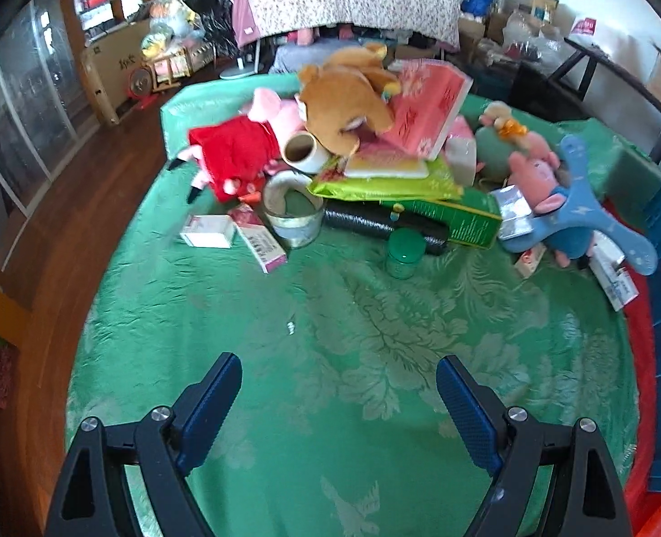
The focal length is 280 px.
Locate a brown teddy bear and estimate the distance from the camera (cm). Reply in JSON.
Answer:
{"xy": [341, 98], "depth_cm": 27.2}

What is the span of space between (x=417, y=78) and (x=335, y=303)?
30.1cm

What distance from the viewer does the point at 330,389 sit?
0.822 ft

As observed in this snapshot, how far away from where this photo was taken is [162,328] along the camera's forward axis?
0.29 meters

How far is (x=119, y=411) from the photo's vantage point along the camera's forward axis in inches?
9.15

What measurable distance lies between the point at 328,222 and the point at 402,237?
0.10 m

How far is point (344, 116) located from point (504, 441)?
325mm

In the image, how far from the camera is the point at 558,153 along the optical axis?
0.40m

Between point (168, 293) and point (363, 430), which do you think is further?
point (168, 293)

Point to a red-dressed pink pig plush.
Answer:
(242, 152)

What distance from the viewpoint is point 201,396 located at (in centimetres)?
8.0

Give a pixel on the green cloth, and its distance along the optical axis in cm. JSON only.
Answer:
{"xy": [338, 346], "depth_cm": 27.3}

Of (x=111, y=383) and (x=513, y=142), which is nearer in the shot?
(x=111, y=383)

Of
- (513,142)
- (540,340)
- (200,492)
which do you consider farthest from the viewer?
(513,142)

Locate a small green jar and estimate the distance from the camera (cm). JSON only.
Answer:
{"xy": [404, 252], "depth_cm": 29.0}

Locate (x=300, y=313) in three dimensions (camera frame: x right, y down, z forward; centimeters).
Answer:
(-3.3, 4.8, 29.4)

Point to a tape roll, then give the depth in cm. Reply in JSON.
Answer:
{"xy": [303, 152], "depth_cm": 34.3}

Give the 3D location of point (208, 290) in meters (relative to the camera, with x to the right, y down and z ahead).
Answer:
(-0.150, 0.025, 0.315)

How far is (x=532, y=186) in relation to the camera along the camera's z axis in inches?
13.52

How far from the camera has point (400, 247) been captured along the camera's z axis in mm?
292

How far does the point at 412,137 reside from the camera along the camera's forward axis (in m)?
0.29

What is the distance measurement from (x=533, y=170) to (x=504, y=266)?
19.5 centimetres

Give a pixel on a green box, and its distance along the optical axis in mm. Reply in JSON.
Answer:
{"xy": [463, 217], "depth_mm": 315}
